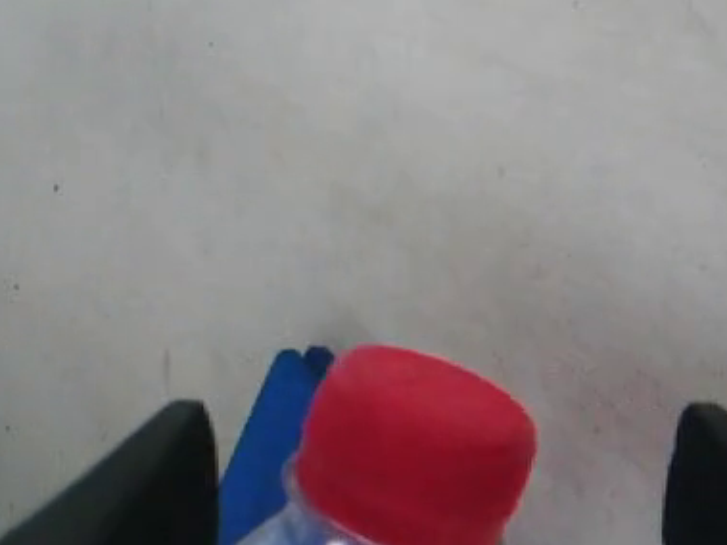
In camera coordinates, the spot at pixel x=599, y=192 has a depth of sixteen centimetres.
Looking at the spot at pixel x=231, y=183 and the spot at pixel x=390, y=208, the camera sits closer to the spot at pixel x=390, y=208.
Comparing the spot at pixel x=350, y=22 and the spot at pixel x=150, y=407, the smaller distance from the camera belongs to the spot at pixel x=350, y=22.
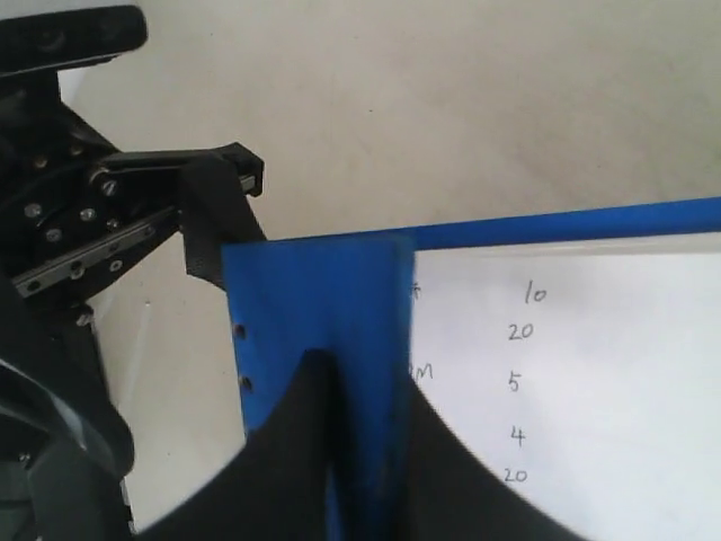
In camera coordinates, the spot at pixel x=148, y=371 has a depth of forty-one centimetres.
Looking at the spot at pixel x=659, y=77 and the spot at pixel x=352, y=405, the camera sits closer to the spot at pixel x=352, y=405.
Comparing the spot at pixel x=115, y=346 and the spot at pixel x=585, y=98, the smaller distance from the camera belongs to the spot at pixel x=585, y=98.
